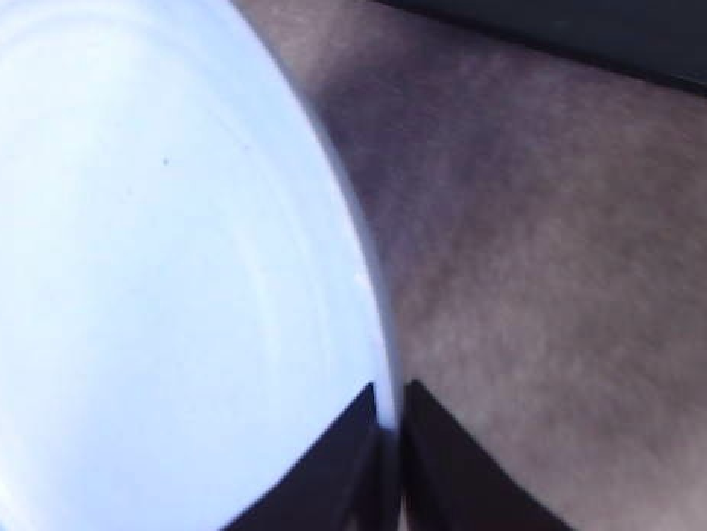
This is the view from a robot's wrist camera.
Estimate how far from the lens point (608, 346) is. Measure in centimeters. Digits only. 22.1
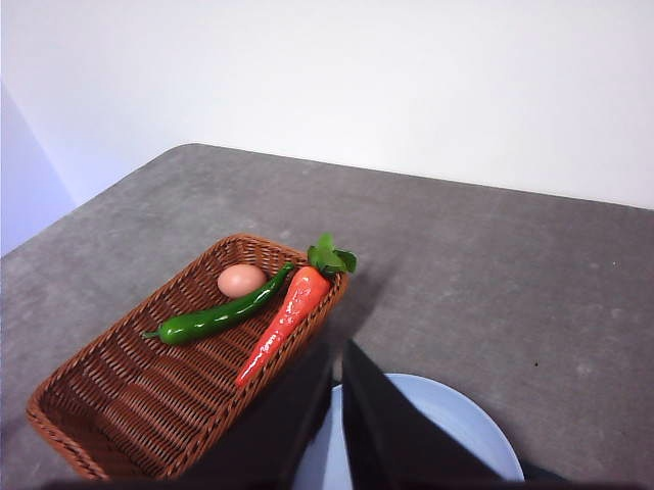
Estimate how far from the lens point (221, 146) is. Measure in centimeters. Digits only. 96.9
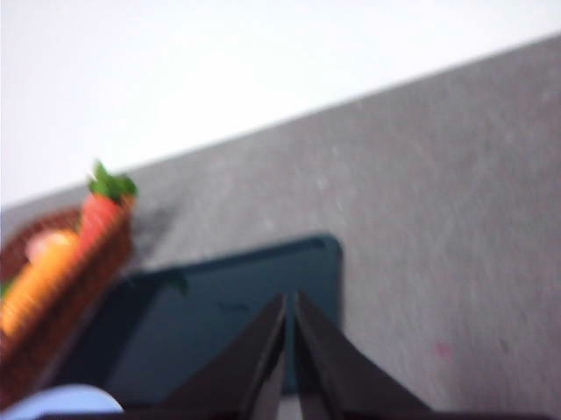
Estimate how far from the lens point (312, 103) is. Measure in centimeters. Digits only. 73.5
